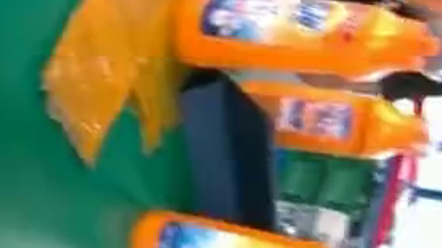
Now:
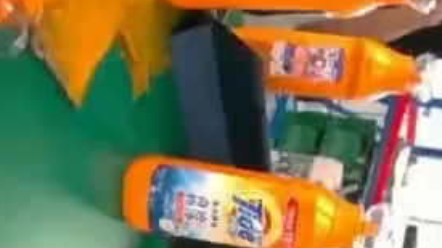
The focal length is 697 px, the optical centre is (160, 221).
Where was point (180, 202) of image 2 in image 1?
out of view
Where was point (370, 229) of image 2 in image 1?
out of view
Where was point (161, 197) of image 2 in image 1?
out of view
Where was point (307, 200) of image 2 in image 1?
out of view
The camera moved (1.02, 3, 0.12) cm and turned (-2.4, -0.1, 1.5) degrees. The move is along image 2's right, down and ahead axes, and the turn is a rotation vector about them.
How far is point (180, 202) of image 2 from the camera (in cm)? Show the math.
Match in image 1: out of view, so can't triangulate
Depth: about 75.7 cm
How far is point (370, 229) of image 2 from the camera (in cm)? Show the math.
Match in image 1: out of view, so can't triangulate
Depth: about 73.0 cm
